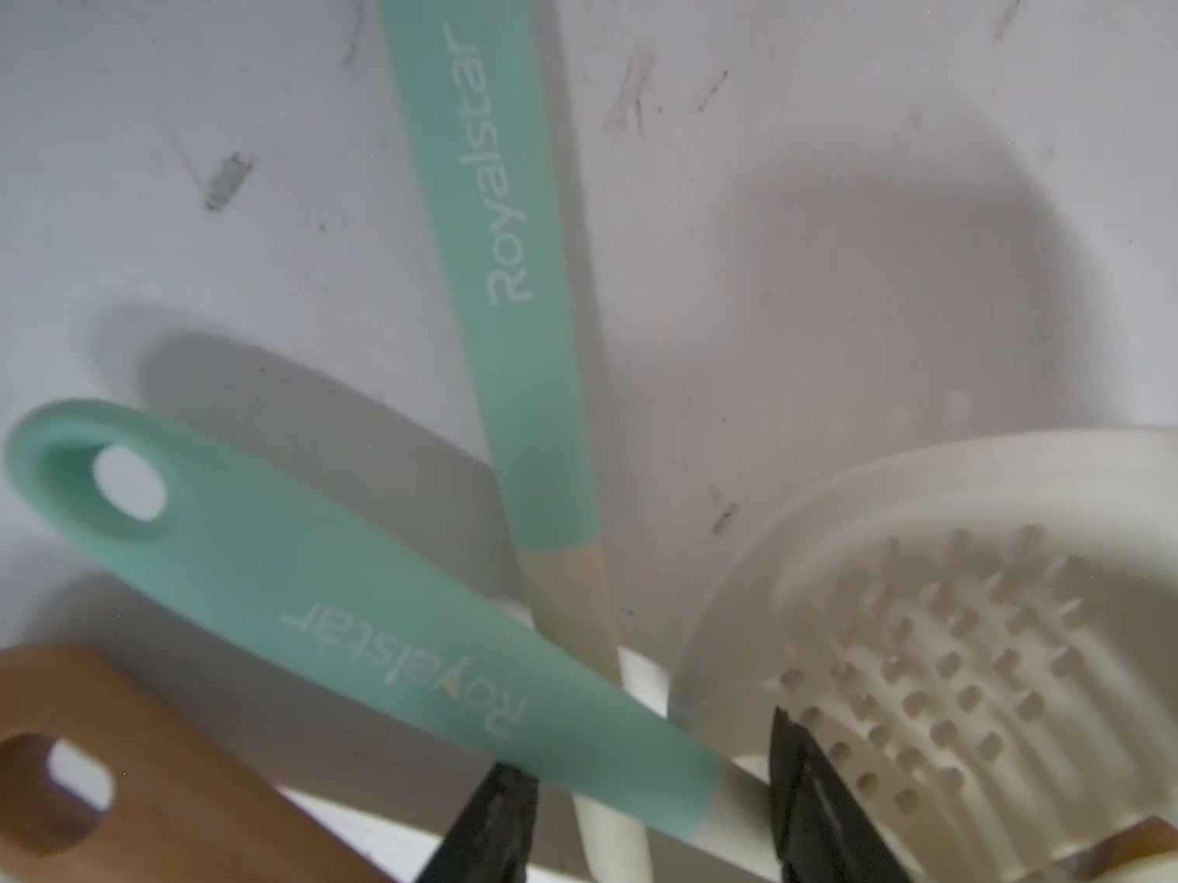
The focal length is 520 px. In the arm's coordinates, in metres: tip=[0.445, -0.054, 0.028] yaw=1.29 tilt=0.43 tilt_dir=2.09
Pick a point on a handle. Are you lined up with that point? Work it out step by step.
Handle: at (200, 849)
Where the gripper would land: (633, 701)
Offset right in the image ≈ -0.064 m
Offset up in the image ≈ 0.008 m (measured parallel to the ground, though from here the point appears below the landing spot)
Image right, in the arm's axes = (cos(yaw), sin(yaw)) = (cos(1.29), sin(1.29)) = (0.277, 0.961)
Image up, in the arm's axes = (-sin(yaw), cos(yaw)) = (-0.961, 0.277)
Move = offset right × image right + offset up × image up = -0.064 × (0.277, 0.961) + 0.008 × (-0.961, 0.277) = (-0.025, -0.059) m
Target = tip + move = (0.445, -0.054) + (-0.025, -0.059) = (0.420, -0.113) m
Distance to move = √((-0.025)² + (-0.059)²) = 0.064 m
Lined up (within 0.02 m)? 0.064 ≥ 0.02, so no
